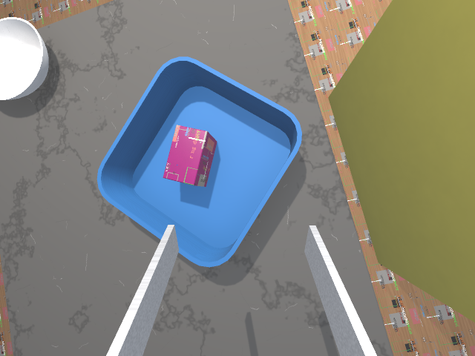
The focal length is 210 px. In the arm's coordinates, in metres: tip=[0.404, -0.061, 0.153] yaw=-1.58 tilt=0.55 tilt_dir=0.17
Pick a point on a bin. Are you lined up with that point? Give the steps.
Bin: pixel (234, 169)
Going straight down, the gripper lands at: (253, 216)
Offset right in the image ≈ -0.032 m
Offset up in the image ≈ 0.062 m
Image right, in the arm's axes = (cos(yaw), sin(yaw)) = (cos(-1.58), sin(-1.58)) = (-0.009, -1.000)
Image up, in the arm's axes = (-sin(yaw), cos(yaw)) = (1.000, -0.009)
Move = offset right * image right + offset up * image up = -0.032 * (-0.009, -1.000) + 0.062 * (1.000, -0.009) = (0.062, 0.031) m
New position = tip + move = (0.404, -0.061) + (0.062, 0.031) = (0.466, -0.030) m
Distance to move = sqrt(0.062^2 + 0.031^2) = 0.069 m
Lined up (within 0.02 m)? 0.069 >= 0.02, so no
